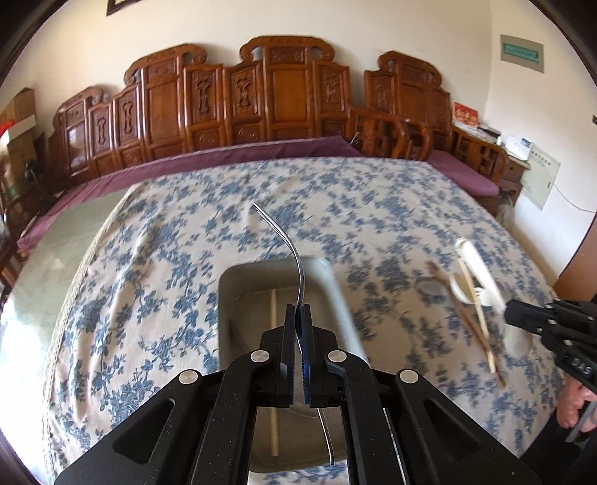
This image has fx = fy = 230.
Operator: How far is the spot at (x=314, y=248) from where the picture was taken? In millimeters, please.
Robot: 351 millimeters
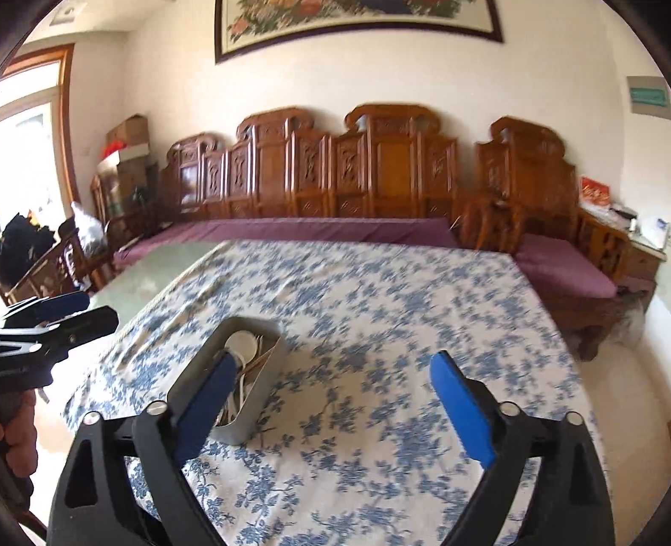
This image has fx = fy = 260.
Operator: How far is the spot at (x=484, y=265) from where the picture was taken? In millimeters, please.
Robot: 653 millimeters
